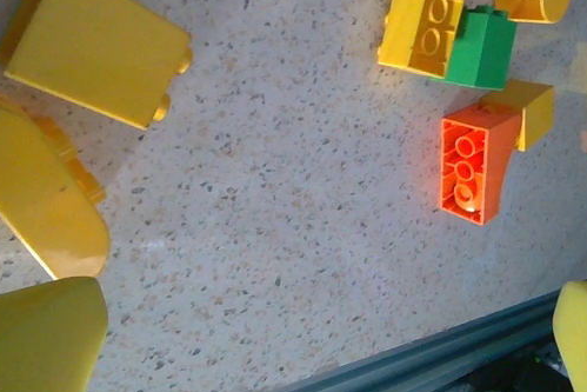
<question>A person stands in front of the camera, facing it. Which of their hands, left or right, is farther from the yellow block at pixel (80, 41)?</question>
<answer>left</answer>
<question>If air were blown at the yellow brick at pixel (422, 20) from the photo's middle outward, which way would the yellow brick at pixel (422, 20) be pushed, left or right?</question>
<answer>right</answer>
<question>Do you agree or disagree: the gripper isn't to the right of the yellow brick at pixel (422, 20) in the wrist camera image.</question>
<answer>agree</answer>
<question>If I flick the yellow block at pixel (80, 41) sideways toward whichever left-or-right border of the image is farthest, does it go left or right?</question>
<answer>right</answer>
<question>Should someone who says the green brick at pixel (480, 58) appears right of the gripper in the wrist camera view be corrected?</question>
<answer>no</answer>
